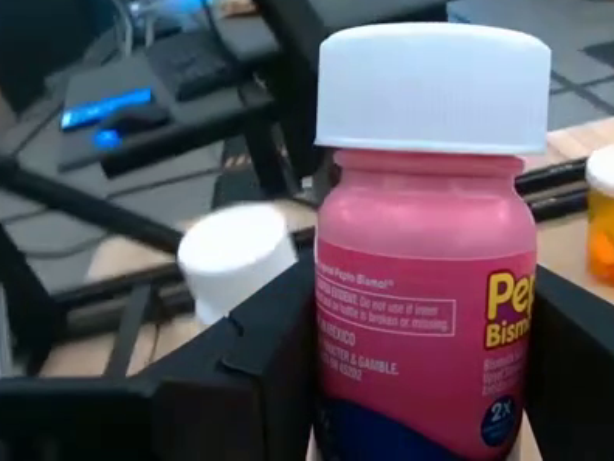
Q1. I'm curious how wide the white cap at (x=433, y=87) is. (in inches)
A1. 0.7

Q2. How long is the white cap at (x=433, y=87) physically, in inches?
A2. 1.4

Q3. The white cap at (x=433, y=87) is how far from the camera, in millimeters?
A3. 73

